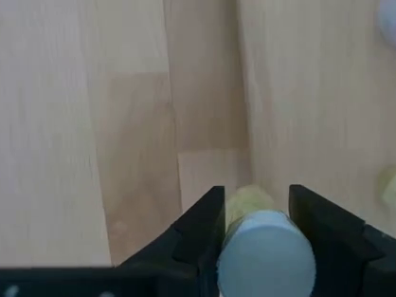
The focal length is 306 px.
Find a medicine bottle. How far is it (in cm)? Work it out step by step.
Pixel: (263, 260)
Opposite edges: (221, 254), (313, 254)
Size in the image = 313 - 221 = 92 px
Real size ≈ 2.3 cm
Distance from the camera = focal length × real size / size in the image = 306 × 2.3 / 92 = 7.6 cm
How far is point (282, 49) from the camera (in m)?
0.14
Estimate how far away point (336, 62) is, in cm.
14.2
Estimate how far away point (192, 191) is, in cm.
19.0
